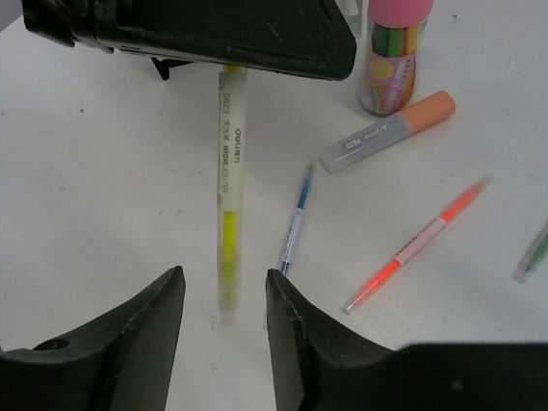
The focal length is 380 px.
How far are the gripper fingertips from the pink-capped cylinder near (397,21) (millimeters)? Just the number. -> 224
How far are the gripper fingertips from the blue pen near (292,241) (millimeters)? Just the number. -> 170
